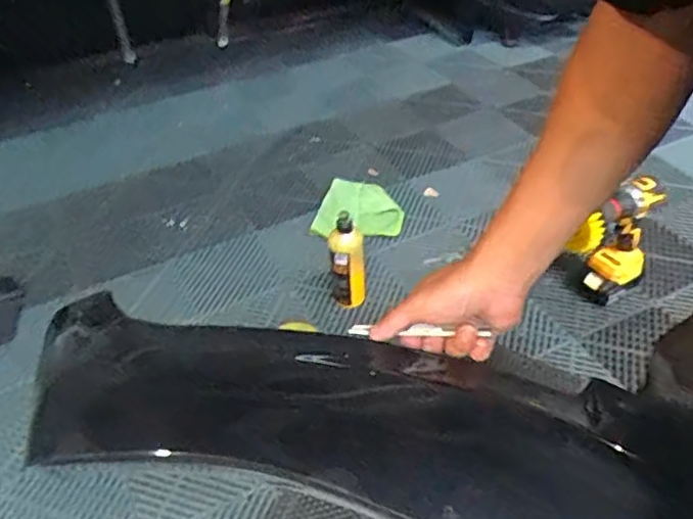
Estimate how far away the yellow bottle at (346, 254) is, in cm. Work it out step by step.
Edge pixels: (344, 210), (348, 308)
Real span ≈ 18.5 cm
Span in the image = √((348 - 344)² + (308 - 210)²) = 98 px
Focal length ≈ 630 px
Distance from the camera = focal length · real span / span in the image = 630 · 18.5 / 98 = 118.9 cm
